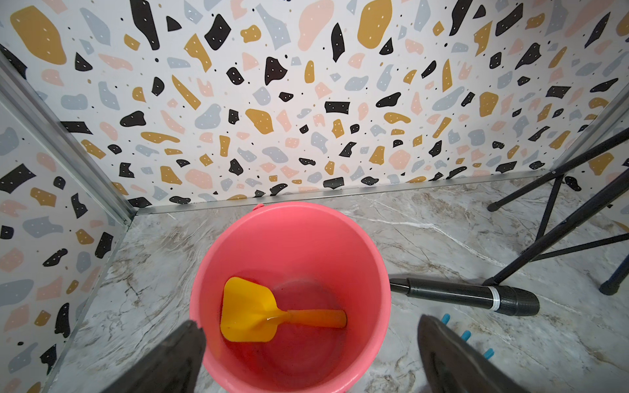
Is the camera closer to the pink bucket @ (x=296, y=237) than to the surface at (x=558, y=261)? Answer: yep
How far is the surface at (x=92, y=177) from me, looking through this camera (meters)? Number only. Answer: 0.447
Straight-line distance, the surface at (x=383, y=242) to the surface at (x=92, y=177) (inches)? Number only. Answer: 24.4
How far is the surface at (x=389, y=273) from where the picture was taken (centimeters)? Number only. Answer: 42.7
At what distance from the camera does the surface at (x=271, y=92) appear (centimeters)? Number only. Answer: 42.1
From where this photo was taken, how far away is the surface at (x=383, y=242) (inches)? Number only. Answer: 18.7
